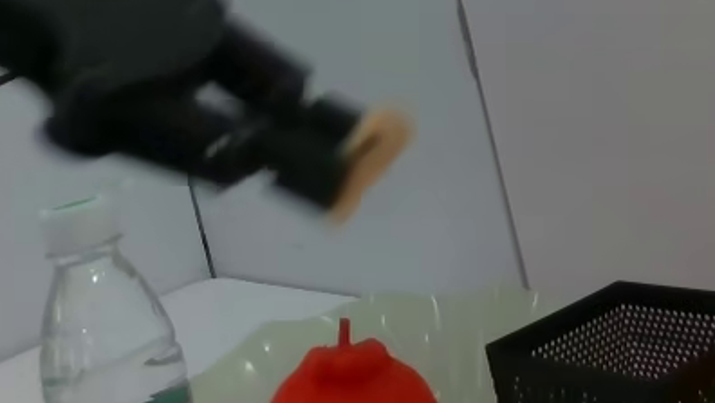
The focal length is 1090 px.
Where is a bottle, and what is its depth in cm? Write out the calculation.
Location: (111, 369)
Edge pixels: (40, 358), (174, 330)
Size in the image = sqrt((174 - 40)^2 + (358 - 330)^2) = 137 px
Real size: about 5.6 cm
Depth = focal length * real size / size in the image = 1090 * 5.6 / 137 = 44.6 cm
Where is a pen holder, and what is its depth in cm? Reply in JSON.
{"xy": [643, 387], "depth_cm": 32.0}
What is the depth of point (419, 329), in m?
0.623
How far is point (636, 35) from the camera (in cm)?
60.4
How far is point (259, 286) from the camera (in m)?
0.954
